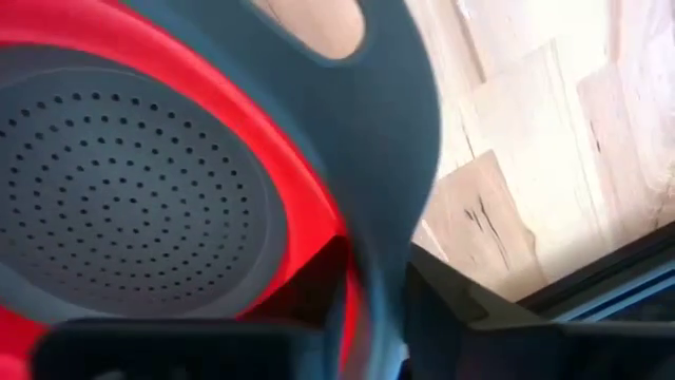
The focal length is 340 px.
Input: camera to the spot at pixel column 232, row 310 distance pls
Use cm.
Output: 16.9
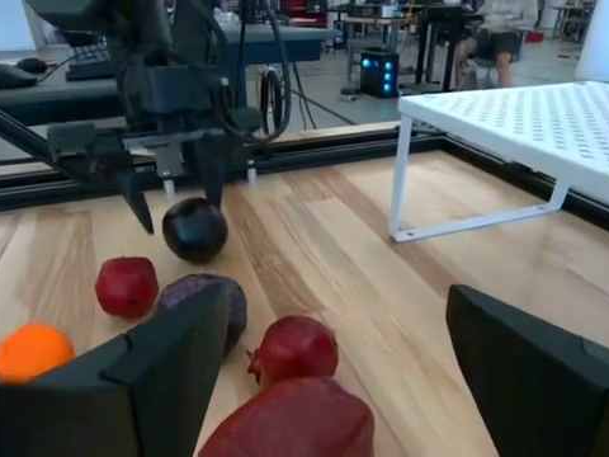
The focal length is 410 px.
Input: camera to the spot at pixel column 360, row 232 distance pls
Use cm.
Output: 42.0
